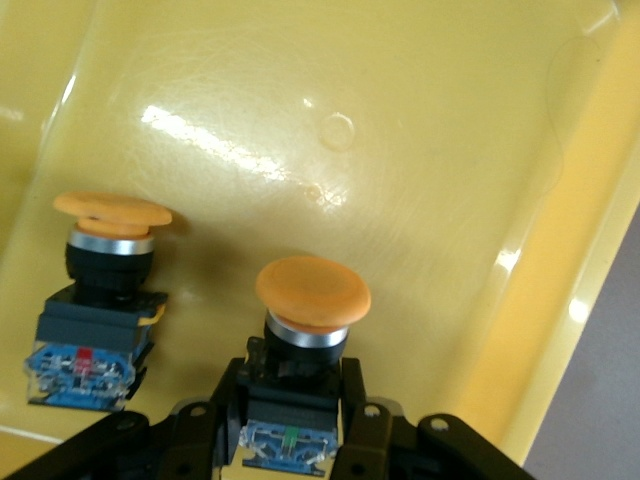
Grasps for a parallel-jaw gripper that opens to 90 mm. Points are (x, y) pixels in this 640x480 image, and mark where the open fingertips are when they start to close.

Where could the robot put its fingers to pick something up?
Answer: [[38, 281], [194, 310]]

